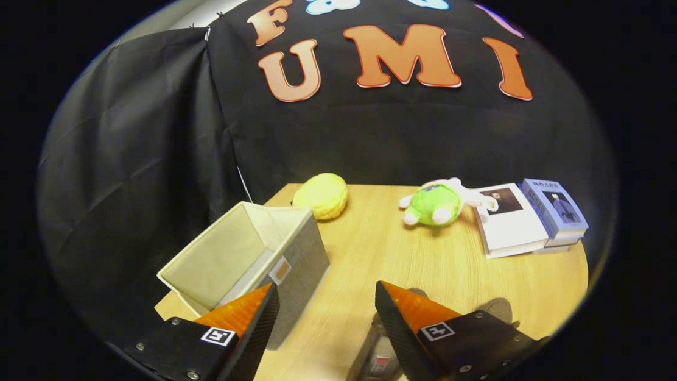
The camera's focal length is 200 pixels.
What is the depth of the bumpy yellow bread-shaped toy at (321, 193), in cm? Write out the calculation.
Actual span ~ 13.3 cm
Opposite edges: (304, 183), (344, 207)
Apparent span = sqrt((344 - 304)**2 + (207 - 183)**2) = 47 px
Depth = focal length * actual span / apparent span = 200 * 13.3 / 47 = 56.6 cm
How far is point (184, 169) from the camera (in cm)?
75.1
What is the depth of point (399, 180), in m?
0.707
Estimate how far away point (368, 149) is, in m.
0.695
